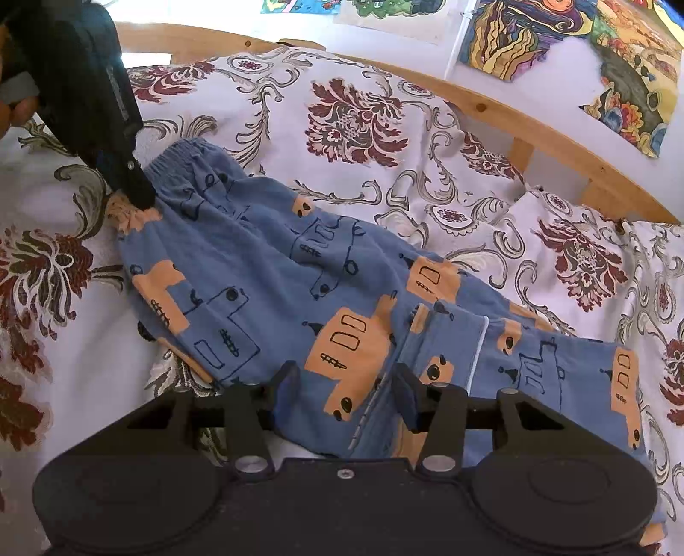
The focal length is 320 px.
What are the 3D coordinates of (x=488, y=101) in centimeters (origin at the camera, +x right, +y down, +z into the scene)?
(29.0, -39.2, 51.3)

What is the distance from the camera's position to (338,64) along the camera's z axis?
42.3 cm

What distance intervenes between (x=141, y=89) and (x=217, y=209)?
7.32 inches

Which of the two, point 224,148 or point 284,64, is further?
point 284,64

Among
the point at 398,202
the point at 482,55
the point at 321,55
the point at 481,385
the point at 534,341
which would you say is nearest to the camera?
the point at 481,385

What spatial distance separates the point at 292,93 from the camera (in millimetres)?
353

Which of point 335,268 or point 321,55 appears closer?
point 335,268

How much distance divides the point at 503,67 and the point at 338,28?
40.5 cm

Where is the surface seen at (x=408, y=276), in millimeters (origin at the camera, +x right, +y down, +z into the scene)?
(48, -14, 241)

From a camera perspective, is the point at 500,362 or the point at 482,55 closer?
the point at 500,362

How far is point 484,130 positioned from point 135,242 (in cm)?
63.6

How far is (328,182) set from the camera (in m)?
0.334

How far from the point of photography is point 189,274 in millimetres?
164

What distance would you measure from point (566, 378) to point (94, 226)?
13.38 inches

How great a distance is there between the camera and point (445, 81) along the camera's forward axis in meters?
0.529

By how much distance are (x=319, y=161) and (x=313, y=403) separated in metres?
0.286

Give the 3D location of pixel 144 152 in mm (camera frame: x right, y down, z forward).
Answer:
(-164, -116, 203)

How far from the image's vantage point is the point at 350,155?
1.209ft

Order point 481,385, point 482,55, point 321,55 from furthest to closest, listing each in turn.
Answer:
point 482,55 → point 321,55 → point 481,385

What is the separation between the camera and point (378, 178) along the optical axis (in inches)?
13.99

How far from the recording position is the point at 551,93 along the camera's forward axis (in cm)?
48.5

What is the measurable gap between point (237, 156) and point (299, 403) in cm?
23.7

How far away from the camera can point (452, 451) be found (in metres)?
0.059
